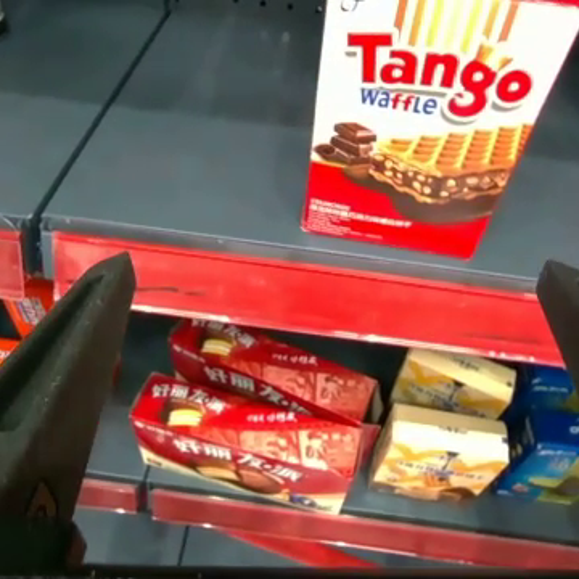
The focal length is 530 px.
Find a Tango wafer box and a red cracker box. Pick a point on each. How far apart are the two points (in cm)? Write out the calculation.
Tango wafer box: at (439, 66), depth ≈ 22.3 cm
Red cracker box: at (267, 451), depth ≈ 56.0 cm
Offset across the image ≈ 28.3 cm
Depth offset = 56.0 − 22.3 = 33.7 cm
Straight-line distance = √(offset across the image² + depth offset²) = √(28.3² + 33.7²) = 44.0 cm
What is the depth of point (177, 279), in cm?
30.3
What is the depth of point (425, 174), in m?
0.265
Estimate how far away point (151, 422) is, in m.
0.566
